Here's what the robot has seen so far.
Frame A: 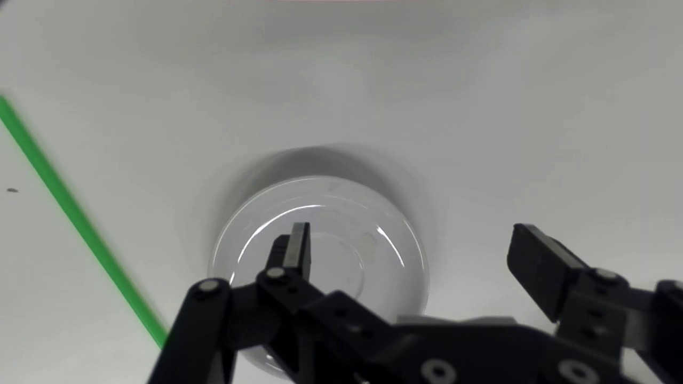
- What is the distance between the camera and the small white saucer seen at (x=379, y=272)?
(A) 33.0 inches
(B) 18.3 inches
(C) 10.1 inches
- (C)
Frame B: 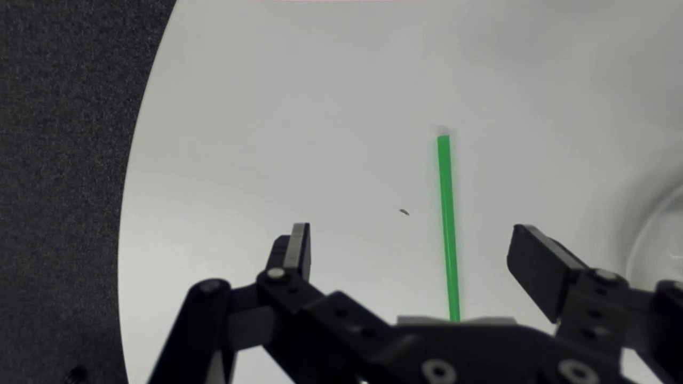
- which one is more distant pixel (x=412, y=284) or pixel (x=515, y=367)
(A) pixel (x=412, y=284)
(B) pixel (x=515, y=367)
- (A)
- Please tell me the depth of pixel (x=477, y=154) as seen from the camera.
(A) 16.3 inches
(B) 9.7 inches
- (B)
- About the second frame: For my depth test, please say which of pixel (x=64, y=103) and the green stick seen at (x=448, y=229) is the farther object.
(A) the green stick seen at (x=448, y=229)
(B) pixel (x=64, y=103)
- (B)
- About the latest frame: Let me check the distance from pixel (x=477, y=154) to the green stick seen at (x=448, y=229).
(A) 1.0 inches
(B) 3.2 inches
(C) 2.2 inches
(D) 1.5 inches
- (C)
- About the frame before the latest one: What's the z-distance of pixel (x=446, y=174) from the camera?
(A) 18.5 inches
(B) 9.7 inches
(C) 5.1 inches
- (B)
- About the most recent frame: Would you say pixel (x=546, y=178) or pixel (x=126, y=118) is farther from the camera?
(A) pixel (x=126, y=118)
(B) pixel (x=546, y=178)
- (A)
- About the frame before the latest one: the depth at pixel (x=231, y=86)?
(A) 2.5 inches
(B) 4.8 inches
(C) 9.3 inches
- (C)
